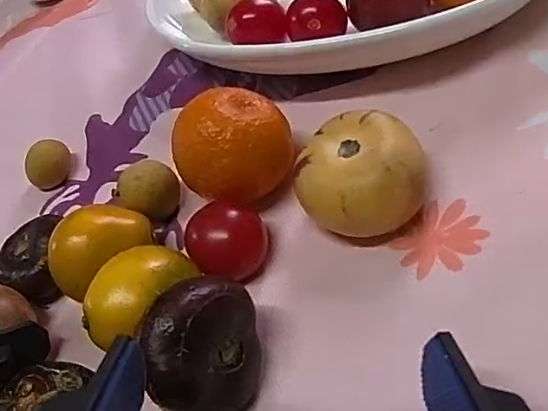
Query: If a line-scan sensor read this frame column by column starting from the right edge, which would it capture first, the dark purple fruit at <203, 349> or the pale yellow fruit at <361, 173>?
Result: The pale yellow fruit
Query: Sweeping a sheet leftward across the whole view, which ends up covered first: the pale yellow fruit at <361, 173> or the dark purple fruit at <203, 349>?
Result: The pale yellow fruit
